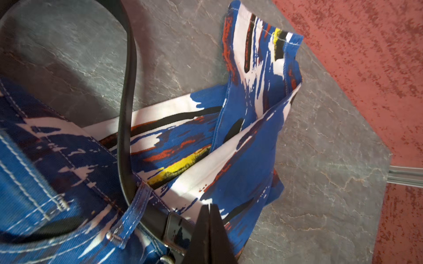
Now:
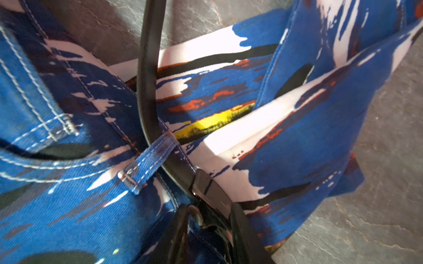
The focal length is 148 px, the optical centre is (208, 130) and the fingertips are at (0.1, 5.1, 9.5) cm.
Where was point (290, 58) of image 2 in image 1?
[230, 115]
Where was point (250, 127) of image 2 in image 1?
[209, 165]
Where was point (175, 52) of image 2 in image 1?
[146, 113]
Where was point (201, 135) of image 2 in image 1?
[172, 177]
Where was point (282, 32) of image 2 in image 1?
[223, 99]
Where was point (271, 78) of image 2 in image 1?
[219, 129]
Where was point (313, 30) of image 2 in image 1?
[240, 98]
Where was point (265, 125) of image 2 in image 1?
[220, 163]
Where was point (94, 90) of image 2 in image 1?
[75, 160]
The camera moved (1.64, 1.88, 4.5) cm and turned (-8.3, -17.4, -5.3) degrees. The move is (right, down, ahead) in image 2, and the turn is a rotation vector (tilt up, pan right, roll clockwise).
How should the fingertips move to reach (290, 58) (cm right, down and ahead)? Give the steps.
Same point in image 1: (230, 115)
Lens distortion: small, but non-square pixels can throw off triangulation
Depth by eye ≈ 13.1 cm
Right of the camera ≈ 7.2 cm
Down from the camera ≈ -5.9 cm
From the fingertips = (right, down, depth) - fingertips = (7.2, -5.9, 13.1) - (0.1, 5.1, 9.5) = (7.1, -11.0, 3.6) cm
Would closing now pinch that exact spot? no
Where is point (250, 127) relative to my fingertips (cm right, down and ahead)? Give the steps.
Same point in image 1: (209, 165)
Lens distortion: small, but non-square pixels can throw off triangulation
Depth by eye ≈ 13.1 cm
Right of the camera = (x - centre x) × depth / focal length = (250 - 208) × 13.1 / 148 = 3.7 cm
Down from the camera = (y - centre y) × depth / focal length = (127 - 130) × 13.1 / 148 = -0.3 cm
From the fingertips = (right, down, depth) - fingertips = (3.7, -0.3, 13.1) - (0.1, 5.1, 9.5) = (3.6, -5.4, 3.6) cm
Would closing now pinch that exact spot? no
